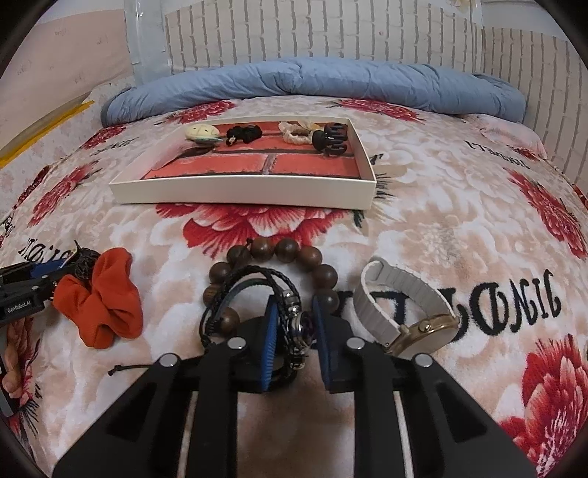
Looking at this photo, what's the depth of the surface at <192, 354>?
Around 12.1 centimetres

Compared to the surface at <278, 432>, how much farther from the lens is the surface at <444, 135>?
Around 33.0 centimetres

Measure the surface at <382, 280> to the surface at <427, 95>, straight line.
Around 80.6 centimetres

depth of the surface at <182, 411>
Around 4.9 centimetres

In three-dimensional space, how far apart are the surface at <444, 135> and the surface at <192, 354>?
Around 61.6 centimetres

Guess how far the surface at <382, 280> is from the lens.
Around 15.7 centimetres

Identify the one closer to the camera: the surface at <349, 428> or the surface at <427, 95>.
The surface at <349, 428>

